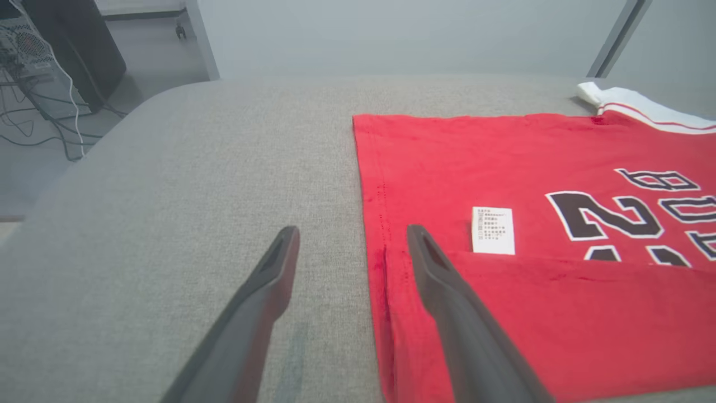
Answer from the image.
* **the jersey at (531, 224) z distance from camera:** 19.7 cm
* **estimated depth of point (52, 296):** 17.0 cm
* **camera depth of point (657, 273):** 17.2 cm
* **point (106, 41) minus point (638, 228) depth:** 100.6 cm
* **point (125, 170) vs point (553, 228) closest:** point (553, 228)
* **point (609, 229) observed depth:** 19.2 cm
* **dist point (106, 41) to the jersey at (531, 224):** 177.6 cm
